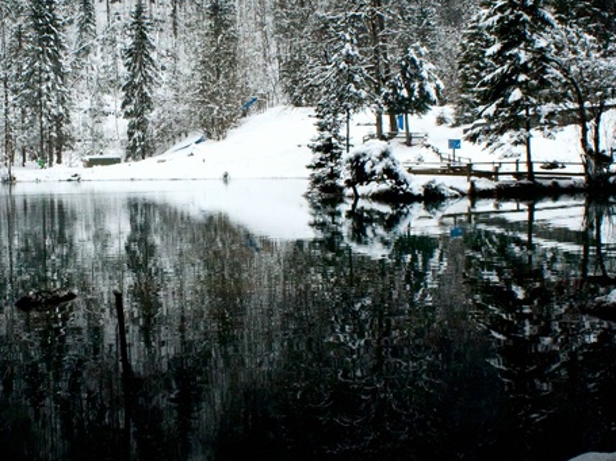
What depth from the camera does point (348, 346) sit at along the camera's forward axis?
1140 cm

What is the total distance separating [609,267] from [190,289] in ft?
34.6

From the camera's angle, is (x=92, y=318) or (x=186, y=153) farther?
(x=186, y=153)

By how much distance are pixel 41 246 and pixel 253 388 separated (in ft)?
49.8

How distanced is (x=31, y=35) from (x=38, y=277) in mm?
60559

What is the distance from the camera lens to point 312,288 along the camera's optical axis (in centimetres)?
1579

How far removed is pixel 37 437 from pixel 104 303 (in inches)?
269

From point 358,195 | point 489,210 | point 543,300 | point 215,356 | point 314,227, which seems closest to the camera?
point 215,356

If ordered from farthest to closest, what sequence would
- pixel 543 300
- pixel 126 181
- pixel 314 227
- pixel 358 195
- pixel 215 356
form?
pixel 126 181 → pixel 358 195 → pixel 314 227 → pixel 543 300 → pixel 215 356

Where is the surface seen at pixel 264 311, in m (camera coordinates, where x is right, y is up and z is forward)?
(-0.90, -1.59, 13.61)

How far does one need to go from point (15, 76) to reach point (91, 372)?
70.2 metres

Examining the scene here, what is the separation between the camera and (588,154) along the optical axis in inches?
1677

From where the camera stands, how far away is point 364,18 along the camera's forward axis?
5320 centimetres

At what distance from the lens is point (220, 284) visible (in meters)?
16.1

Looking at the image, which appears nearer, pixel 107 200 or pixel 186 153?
pixel 107 200

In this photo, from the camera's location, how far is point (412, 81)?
64.3m

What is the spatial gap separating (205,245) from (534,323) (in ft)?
38.2

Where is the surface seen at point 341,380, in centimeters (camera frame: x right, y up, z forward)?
(41, -206, 981)

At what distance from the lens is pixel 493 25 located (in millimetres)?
41618

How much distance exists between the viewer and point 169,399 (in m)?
8.84

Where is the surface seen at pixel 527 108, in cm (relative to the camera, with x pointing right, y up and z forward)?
(1196, 692, 4124)

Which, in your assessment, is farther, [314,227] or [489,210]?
[489,210]

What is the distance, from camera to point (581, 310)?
14271mm
